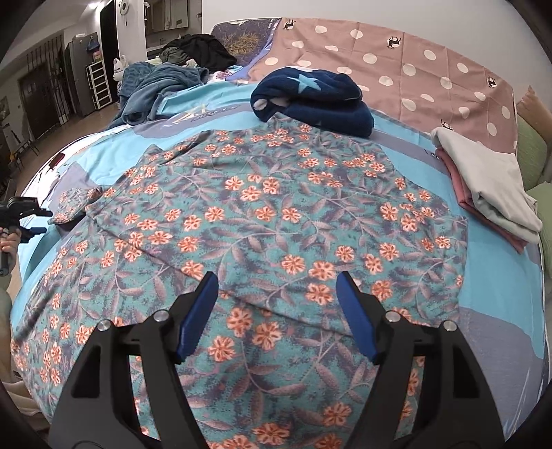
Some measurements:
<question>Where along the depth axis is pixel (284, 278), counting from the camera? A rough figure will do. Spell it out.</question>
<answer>fifteen centimetres</answer>
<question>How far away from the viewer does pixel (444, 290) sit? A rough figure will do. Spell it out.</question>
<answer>fourteen centimetres</answer>
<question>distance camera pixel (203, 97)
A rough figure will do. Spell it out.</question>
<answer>seventy centimetres</answer>
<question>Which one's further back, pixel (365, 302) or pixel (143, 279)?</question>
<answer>pixel (143, 279)</answer>
